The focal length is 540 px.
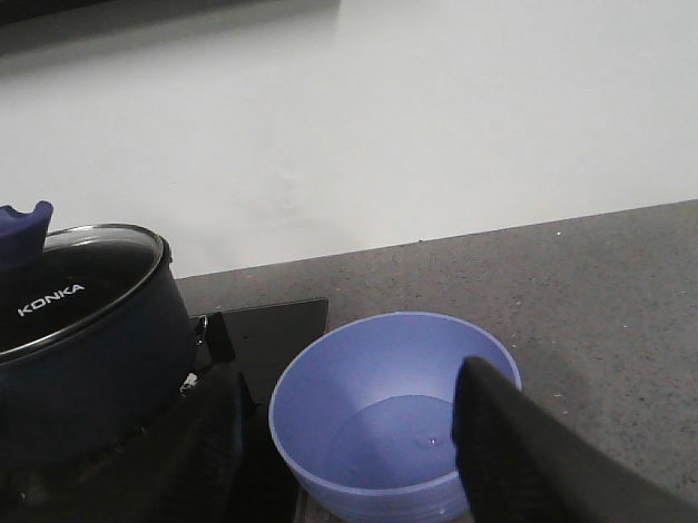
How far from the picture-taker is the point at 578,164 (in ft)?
1.934

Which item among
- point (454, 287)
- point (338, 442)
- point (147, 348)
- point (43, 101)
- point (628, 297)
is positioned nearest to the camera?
point (147, 348)

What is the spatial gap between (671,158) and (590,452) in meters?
0.607

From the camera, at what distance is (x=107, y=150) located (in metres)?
0.601

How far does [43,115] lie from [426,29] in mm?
411

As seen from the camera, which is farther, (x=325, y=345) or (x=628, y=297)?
(x=628, y=297)

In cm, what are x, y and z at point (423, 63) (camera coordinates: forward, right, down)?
(54.3, 7.5, -19.8)

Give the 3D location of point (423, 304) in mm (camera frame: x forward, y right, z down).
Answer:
(528, 72, 41)

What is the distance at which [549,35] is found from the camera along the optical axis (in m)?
0.525

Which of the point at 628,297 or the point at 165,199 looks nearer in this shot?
the point at 628,297

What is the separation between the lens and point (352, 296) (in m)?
0.565

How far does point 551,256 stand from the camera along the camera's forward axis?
0.554 meters

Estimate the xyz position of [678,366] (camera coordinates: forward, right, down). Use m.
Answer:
(0.392, 0.235, 0.075)

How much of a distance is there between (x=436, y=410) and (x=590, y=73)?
0.375 meters

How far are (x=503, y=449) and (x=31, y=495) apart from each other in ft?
1.324

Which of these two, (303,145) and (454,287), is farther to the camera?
(303,145)

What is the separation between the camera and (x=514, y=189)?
60.8 centimetres

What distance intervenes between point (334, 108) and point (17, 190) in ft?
1.242

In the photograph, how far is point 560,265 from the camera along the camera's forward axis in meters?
0.536

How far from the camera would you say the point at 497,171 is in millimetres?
598

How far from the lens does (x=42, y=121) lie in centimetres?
58.8

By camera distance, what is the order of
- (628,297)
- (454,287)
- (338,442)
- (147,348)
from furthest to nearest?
(454,287)
(628,297)
(338,442)
(147,348)

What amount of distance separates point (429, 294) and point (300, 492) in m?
0.241
